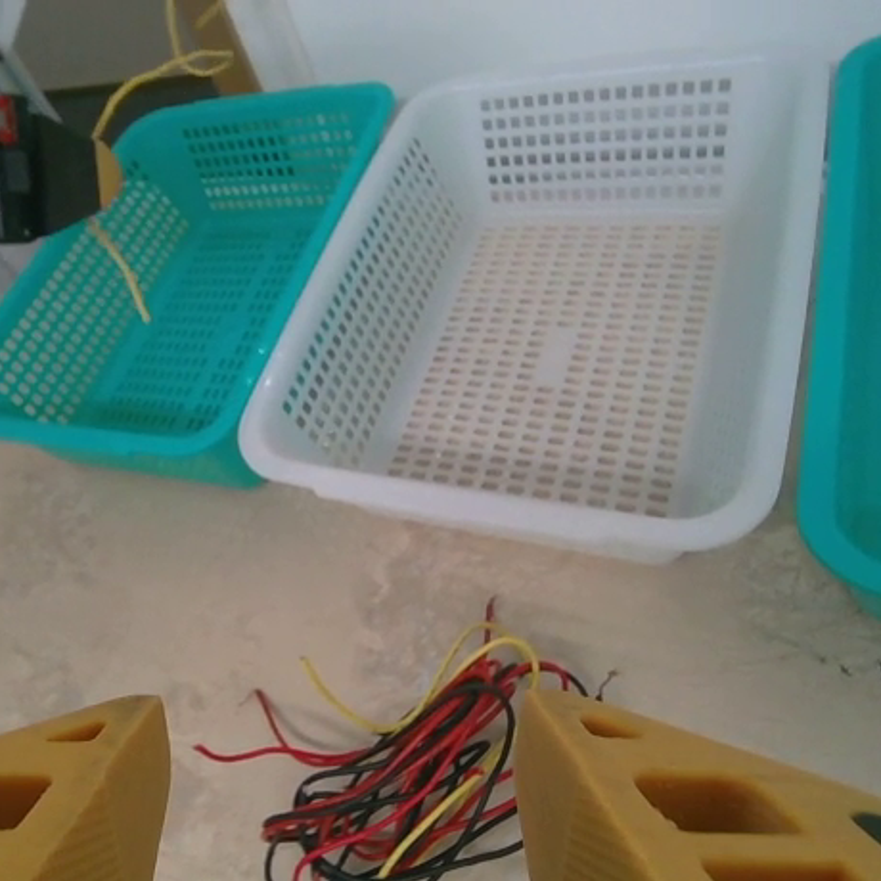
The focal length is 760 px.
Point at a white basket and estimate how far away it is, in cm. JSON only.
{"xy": [571, 364], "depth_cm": 49.0}
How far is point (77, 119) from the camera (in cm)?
289.2
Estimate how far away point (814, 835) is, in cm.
6.1
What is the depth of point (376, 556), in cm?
46.8
